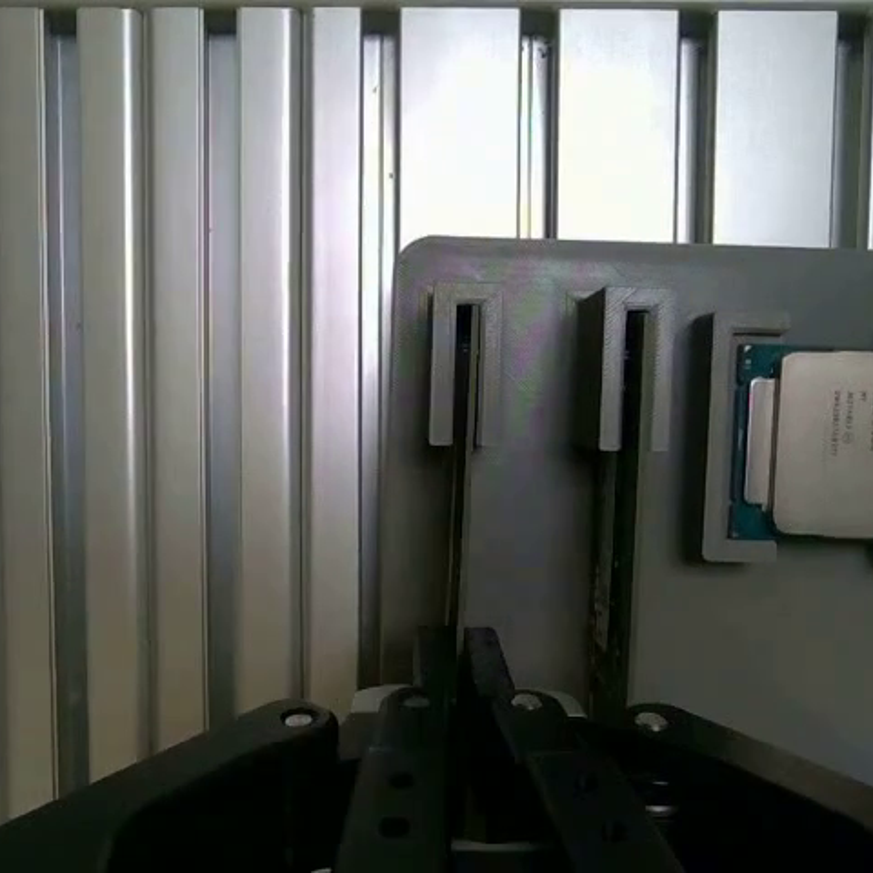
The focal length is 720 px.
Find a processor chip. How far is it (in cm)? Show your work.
Location: (861, 413)
Edge pixels: (851, 536), (864, 351)
Size in the image = sqrt((864 - 851)**2 + (536 - 351)**2) = 185 px
Real size ~ 4.2 cm
Depth = focal length * real size / size in the image = 720 * 4.2 / 185 = 16.3 cm
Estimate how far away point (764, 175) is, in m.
0.178
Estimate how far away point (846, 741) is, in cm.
17.7
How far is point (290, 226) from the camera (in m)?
0.180
